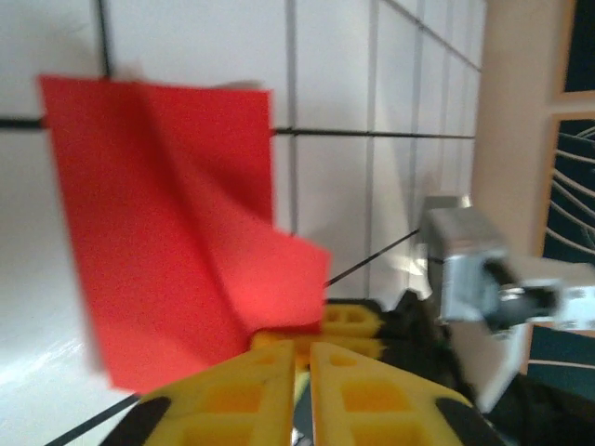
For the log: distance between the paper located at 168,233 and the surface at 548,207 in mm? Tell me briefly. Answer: Looks like 660 mm.
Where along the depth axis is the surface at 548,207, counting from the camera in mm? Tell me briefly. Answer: The depth is 605 mm.
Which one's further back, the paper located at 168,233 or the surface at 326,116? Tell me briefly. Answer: I think the surface at 326,116.
